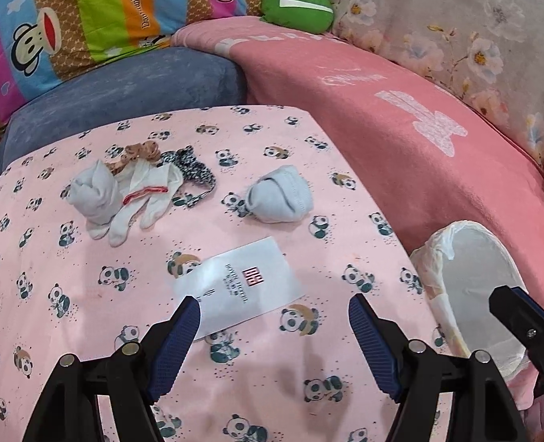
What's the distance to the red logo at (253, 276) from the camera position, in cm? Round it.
About 22 centimetres.

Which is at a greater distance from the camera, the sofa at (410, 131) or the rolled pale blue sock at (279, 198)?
The farther one is the sofa.

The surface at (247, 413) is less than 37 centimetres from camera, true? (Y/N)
Y

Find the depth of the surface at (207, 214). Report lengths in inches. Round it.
That's 10 inches.

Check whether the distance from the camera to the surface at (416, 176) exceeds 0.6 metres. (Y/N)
N

